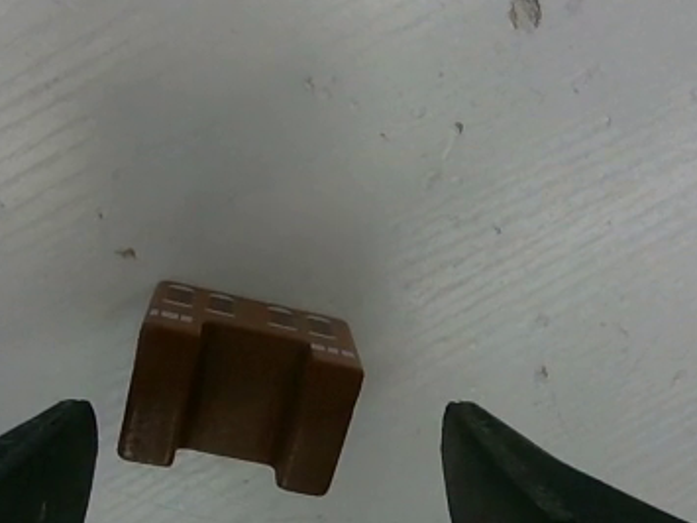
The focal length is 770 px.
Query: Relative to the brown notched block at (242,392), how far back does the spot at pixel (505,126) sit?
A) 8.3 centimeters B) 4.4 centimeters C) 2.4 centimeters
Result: C) 2.4 centimeters
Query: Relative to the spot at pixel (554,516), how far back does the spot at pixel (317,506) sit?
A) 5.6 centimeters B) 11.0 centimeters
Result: B) 11.0 centimeters
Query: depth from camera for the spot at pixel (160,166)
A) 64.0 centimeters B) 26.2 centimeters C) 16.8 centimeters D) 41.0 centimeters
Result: C) 16.8 centimeters
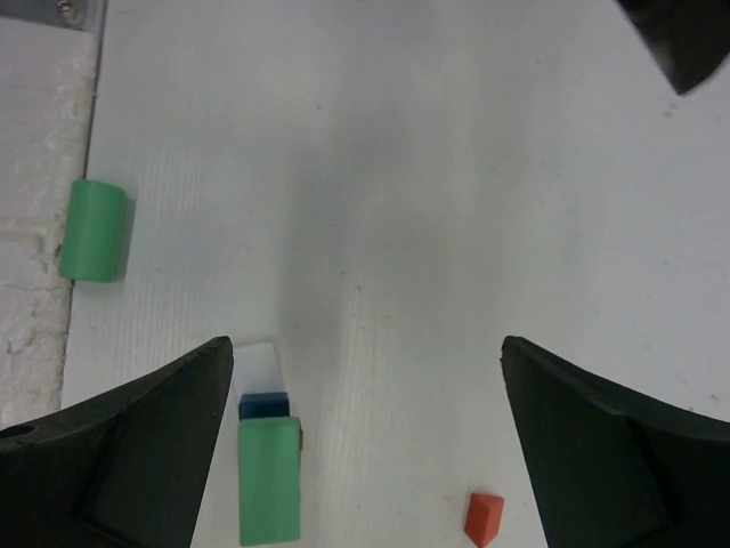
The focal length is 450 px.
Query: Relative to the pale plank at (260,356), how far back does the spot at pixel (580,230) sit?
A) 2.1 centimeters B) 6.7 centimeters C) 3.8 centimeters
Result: B) 6.7 centimeters
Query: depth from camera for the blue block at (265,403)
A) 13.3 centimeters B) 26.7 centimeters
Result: B) 26.7 centimeters
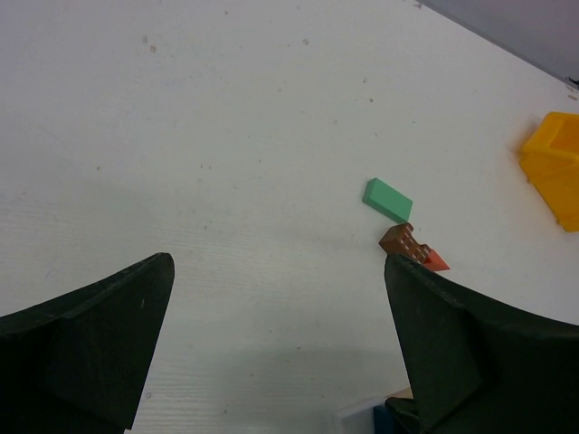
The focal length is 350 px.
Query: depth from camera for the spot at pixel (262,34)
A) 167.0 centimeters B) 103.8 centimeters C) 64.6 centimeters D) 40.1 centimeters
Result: D) 40.1 centimeters
